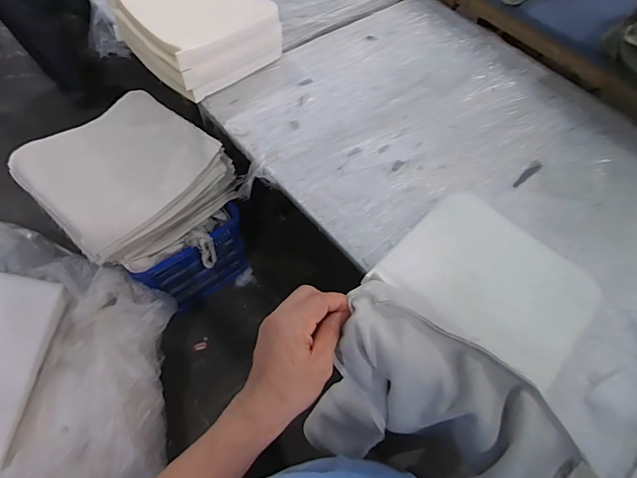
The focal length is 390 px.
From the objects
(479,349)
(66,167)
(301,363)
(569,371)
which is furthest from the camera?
(66,167)

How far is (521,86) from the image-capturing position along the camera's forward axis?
1481 millimetres

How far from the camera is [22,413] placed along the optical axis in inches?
42.65

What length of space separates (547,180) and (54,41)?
223.3 centimetres

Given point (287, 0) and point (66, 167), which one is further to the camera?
point (287, 0)

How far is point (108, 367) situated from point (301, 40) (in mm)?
1337

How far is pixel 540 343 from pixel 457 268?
0.834ft

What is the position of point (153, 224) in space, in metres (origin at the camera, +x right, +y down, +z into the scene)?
(-0.514, -0.046, 1.210)

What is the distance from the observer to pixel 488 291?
0.93 m

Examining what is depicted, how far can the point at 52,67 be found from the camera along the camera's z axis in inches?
78.84

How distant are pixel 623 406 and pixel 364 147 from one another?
3.041 feet

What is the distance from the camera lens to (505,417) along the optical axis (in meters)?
0.40

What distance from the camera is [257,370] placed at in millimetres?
368

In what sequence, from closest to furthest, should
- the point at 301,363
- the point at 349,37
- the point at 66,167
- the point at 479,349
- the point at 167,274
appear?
the point at 301,363 → the point at 479,349 → the point at 66,167 → the point at 167,274 → the point at 349,37

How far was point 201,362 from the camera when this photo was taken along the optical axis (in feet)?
4.97

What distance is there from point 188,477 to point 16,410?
1.06 metres

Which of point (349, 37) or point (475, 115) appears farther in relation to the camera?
point (349, 37)

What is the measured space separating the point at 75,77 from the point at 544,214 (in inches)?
89.82

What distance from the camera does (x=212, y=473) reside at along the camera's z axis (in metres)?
0.34

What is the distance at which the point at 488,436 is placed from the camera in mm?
397

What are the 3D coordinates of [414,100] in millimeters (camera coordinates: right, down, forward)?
(343, -493, 1381)

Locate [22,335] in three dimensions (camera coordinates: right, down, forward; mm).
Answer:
(-889, 289, 1164)
